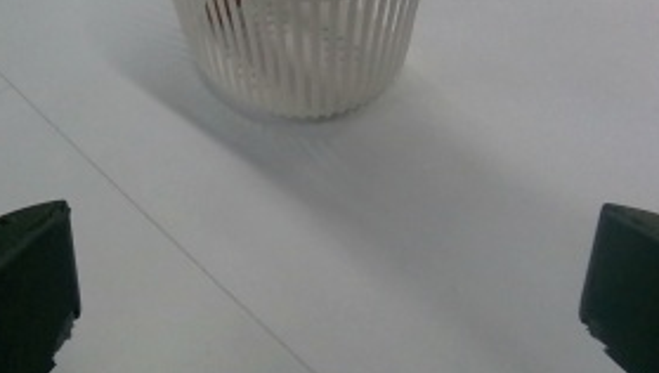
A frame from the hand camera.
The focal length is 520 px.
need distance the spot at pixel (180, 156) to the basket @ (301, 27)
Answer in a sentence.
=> From the spot at pixel (180, 156) to the basket @ (301, 27) it is 9.6 cm.
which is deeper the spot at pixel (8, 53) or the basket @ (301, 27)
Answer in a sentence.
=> As for the spot at pixel (8, 53) and the basket @ (301, 27), the farther away is the spot at pixel (8, 53).
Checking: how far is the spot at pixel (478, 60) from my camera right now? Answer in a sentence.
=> The spot at pixel (478, 60) has a depth from the camera of 29.4 cm.
